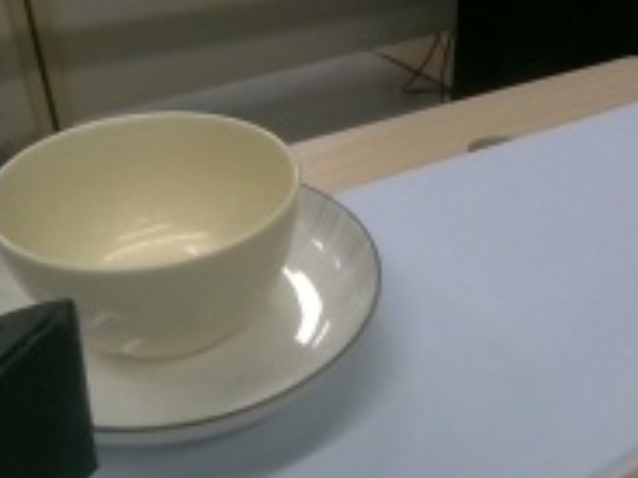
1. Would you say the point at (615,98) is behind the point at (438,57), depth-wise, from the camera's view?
Nope.
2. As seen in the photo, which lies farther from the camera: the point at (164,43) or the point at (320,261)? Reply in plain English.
In terms of distance to the camera, between the point at (164,43) and the point at (320,261) the larger belongs to the point at (164,43).
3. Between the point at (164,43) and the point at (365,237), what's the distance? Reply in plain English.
From the point at (164,43) to the point at (365,237) it is 125.6 centimeters.
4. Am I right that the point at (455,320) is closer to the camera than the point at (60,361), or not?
Nope.
